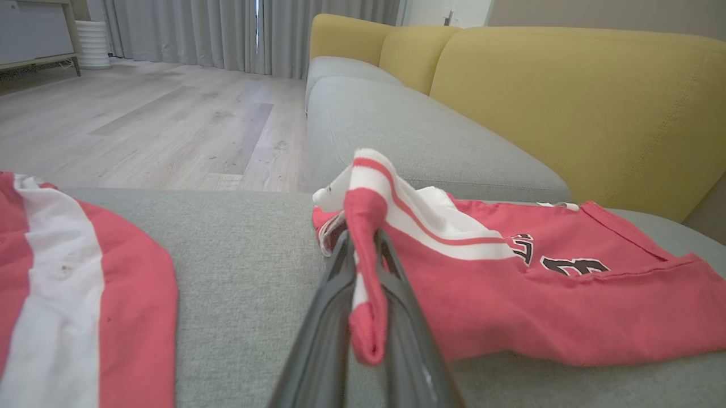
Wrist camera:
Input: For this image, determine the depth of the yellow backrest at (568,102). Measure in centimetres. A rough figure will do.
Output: 69 cm
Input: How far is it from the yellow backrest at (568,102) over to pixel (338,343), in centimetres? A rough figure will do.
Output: 88 cm
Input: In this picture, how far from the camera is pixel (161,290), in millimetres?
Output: 160 mm
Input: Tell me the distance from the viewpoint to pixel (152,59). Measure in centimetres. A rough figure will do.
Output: 281 cm
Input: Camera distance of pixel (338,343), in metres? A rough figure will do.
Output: 0.06 m
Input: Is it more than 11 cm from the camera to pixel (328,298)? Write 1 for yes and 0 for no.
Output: 0
